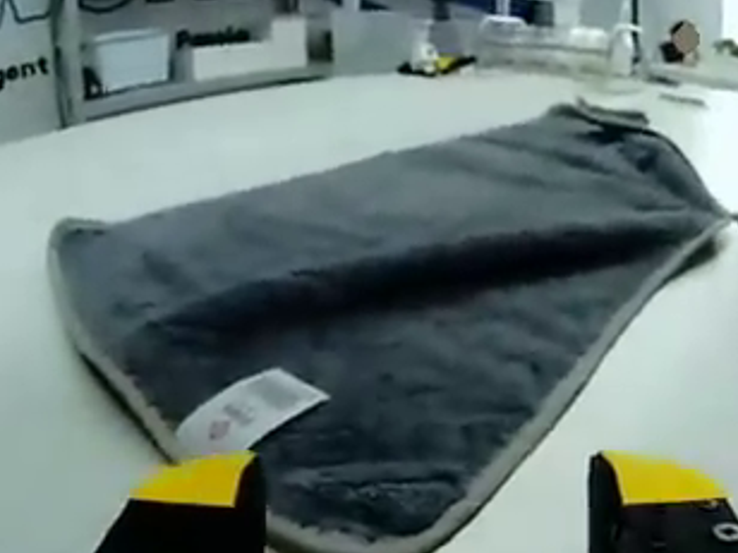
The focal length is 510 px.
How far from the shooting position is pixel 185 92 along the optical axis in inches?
87.29

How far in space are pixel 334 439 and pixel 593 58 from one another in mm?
1220

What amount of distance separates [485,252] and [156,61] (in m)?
2.41

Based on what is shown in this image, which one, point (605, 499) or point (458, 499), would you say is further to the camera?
point (458, 499)

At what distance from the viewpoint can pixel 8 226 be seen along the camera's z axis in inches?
15.37

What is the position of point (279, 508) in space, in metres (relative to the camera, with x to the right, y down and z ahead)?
(-0.028, 0.069, 0.139)

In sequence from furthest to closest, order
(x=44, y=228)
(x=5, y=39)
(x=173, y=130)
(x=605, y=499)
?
1. (x=5, y=39)
2. (x=173, y=130)
3. (x=44, y=228)
4. (x=605, y=499)

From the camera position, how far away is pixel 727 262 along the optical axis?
272mm

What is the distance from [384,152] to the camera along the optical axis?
53.7 centimetres

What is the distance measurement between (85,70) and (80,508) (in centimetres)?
251.2

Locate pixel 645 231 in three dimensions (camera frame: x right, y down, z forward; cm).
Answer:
(16.9, -2.6, 27.9)

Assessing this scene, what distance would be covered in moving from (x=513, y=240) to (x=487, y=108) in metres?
0.61

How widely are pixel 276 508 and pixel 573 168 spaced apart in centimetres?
41.9

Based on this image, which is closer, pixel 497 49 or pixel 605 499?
pixel 605 499

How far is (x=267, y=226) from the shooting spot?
0.34 meters

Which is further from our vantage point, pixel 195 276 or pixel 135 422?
pixel 195 276

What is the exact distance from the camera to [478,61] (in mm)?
1392

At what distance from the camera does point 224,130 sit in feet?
2.33

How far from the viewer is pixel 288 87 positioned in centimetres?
123.5

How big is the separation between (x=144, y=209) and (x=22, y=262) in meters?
0.12

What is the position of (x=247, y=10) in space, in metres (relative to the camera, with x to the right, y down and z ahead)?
(-0.767, -1.576, 2.713)

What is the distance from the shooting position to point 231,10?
2.64 meters

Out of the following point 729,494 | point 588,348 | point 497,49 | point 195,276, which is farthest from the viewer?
point 497,49
